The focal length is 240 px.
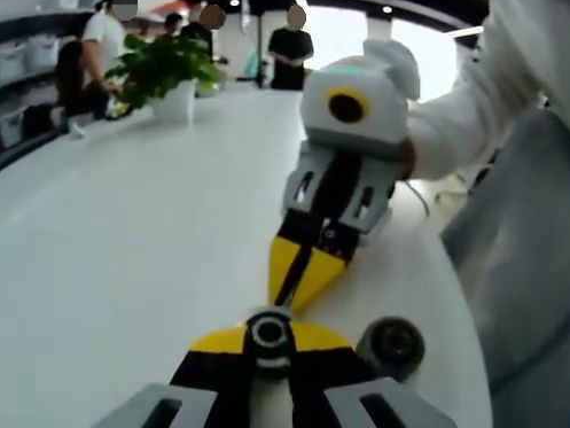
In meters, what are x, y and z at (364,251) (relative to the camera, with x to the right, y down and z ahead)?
(0.073, 0.034, 0.213)

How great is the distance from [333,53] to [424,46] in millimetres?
2112

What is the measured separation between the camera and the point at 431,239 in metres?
0.233

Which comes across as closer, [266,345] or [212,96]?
[266,345]

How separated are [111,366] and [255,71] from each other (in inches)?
85.57

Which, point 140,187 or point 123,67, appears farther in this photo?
point 123,67

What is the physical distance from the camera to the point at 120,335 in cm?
11.9

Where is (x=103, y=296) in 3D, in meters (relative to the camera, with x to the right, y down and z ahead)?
(-0.137, 0.064, 0.141)

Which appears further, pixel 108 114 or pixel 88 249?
pixel 108 114

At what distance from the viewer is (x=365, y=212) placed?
6.34 inches

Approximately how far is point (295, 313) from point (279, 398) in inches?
2.38

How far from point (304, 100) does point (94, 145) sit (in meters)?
0.634

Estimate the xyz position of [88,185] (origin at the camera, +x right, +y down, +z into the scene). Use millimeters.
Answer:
(-311, -46, 295)

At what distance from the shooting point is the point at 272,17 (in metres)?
3.997

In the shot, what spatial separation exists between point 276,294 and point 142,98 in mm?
680

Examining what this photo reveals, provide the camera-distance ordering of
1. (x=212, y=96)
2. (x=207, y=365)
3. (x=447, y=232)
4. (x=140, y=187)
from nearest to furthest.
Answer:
(x=207, y=365)
(x=447, y=232)
(x=140, y=187)
(x=212, y=96)

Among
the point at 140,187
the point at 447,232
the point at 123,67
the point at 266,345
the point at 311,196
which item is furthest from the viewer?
the point at 123,67

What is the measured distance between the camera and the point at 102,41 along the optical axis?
0.804m

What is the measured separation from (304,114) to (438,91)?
5.813 m

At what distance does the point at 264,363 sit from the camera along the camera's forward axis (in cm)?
10.6

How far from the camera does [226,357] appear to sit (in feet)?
0.271

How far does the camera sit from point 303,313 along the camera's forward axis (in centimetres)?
15.4

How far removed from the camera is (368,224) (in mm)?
149
